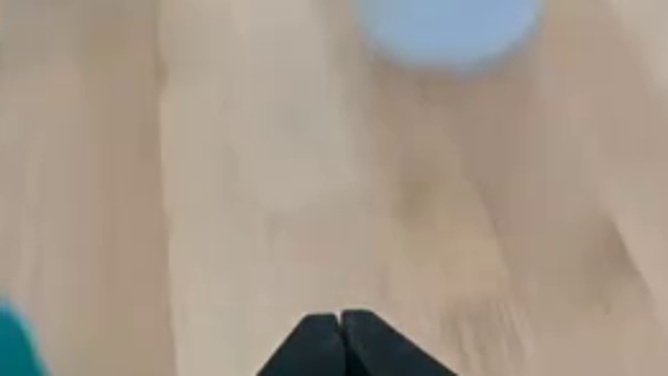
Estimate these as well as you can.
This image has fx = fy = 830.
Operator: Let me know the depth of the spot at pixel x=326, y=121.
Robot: Around 41 cm.
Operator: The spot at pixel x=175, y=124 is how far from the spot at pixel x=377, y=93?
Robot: 10 cm or so.
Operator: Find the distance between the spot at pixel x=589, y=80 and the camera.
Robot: It's roughly 40 cm from the lens.
